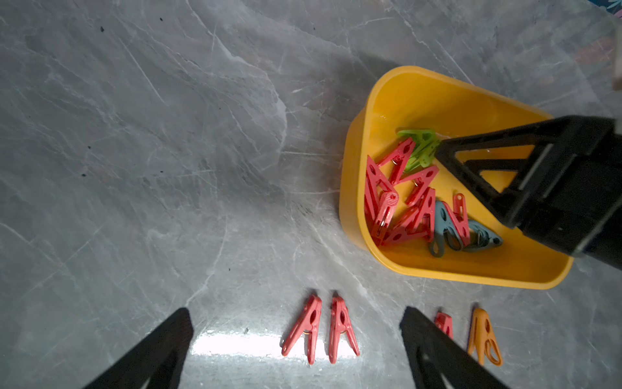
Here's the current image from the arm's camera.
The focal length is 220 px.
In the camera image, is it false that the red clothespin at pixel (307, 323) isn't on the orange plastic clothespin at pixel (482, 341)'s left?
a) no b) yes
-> b
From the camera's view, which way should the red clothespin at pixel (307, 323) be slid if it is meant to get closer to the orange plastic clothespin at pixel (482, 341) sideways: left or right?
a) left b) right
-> b
